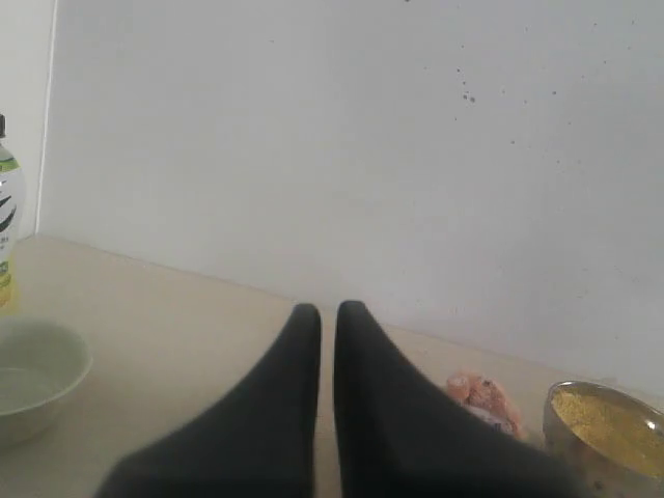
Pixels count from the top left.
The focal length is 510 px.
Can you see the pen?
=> No.
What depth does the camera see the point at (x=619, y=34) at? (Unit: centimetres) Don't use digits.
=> Fifty-six centimetres.
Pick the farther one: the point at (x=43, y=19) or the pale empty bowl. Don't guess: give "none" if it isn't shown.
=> The point at (x=43, y=19).
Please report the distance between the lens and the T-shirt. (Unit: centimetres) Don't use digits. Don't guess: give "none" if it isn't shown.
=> none
